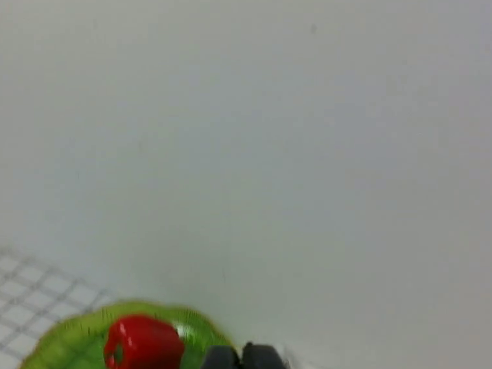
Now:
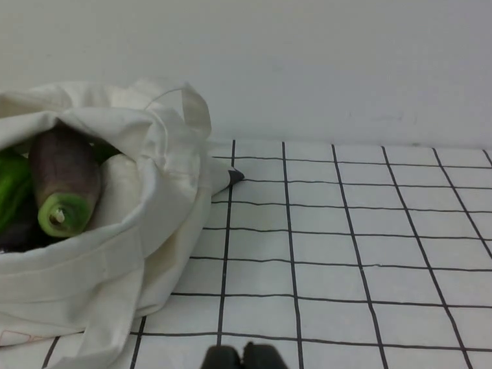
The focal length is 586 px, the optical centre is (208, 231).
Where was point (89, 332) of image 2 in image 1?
out of view
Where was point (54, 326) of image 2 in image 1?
out of view
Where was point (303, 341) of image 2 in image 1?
out of view
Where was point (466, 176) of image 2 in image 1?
out of view
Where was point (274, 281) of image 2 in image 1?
out of view
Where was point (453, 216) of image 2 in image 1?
out of view
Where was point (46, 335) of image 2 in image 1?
out of view
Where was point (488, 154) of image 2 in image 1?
out of view
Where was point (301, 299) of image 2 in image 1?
out of view
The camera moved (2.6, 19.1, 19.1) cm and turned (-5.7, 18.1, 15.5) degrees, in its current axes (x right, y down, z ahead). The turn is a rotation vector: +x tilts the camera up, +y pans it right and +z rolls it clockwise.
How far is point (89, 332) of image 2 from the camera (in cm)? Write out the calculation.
Match in image 1: out of view, so can't triangulate
Depth by eye ≈ 33.5 cm
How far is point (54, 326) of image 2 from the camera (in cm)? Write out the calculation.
Match in image 1: out of view, so can't triangulate
Depth by eye ≈ 33.7 cm
